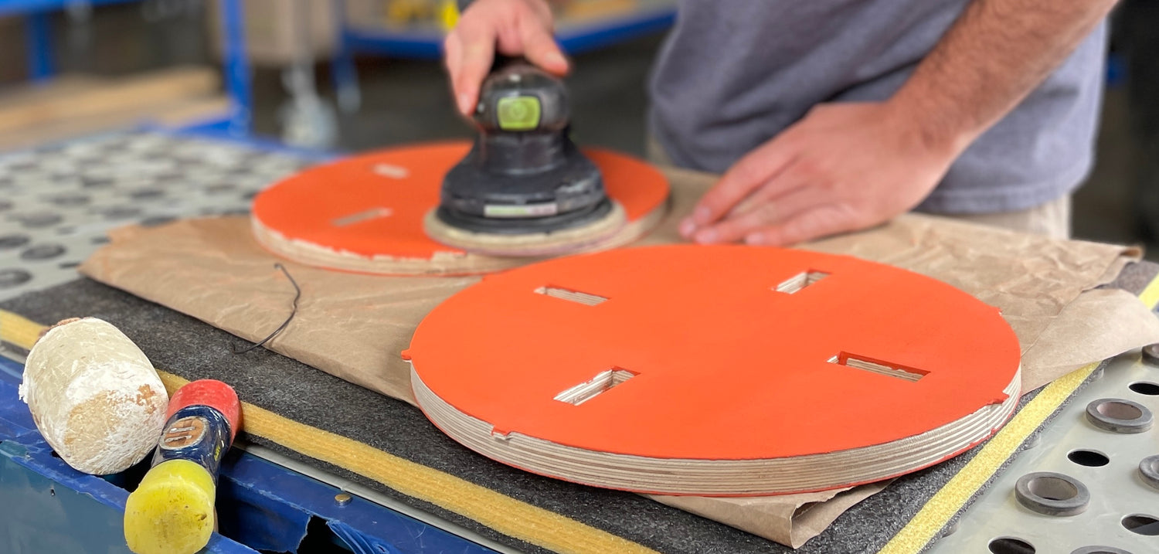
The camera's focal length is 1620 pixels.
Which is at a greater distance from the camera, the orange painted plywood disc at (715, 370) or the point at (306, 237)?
point at (306, 237)
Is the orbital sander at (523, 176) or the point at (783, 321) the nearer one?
point at (783, 321)
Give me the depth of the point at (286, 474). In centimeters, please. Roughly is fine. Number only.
109
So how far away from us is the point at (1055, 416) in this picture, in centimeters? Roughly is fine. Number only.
110
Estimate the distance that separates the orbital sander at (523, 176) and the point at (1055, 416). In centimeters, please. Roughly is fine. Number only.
47
